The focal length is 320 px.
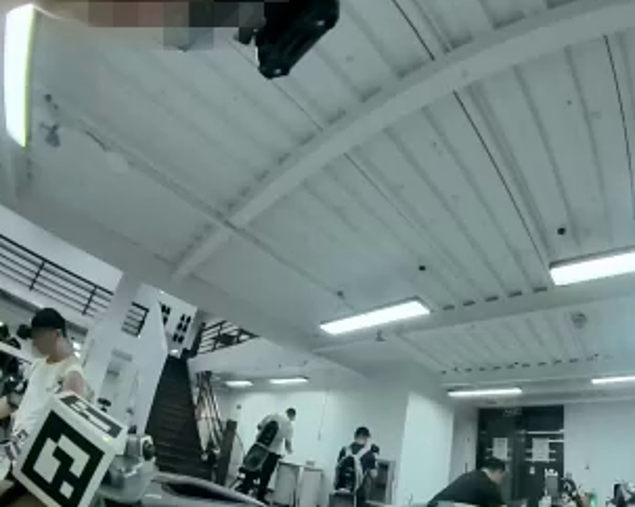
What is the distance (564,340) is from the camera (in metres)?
2.727

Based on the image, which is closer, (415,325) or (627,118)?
(627,118)

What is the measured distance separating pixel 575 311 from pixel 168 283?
14.082ft

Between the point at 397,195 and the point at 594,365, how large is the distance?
135.57 inches

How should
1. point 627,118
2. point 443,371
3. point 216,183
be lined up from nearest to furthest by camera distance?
point 627,118
point 216,183
point 443,371

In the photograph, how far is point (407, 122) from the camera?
1624mm

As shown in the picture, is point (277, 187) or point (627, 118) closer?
point (627, 118)

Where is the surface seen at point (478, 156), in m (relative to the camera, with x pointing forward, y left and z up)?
(1.601, -0.823, 0.574)

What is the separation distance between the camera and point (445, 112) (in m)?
1.500

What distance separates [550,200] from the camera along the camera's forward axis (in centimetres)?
159.5

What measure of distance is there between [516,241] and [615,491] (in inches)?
123.52

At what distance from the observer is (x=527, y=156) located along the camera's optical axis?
4.828ft

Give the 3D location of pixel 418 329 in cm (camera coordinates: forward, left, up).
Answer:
(305.5, -100.2, -76.0)

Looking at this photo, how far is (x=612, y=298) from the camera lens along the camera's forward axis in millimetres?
1675

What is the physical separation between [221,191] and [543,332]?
3329 millimetres

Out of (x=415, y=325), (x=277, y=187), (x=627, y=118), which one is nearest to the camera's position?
(x=627, y=118)

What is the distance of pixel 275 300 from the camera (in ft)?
12.570

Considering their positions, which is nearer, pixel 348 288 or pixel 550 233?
pixel 550 233

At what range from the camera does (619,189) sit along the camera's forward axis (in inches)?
51.35

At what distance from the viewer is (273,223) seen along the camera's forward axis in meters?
2.643

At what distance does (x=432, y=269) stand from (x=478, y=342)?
1.607m

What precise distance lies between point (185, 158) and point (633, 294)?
3350 mm

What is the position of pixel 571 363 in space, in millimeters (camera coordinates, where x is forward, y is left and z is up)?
(3029, -3255, -1299)
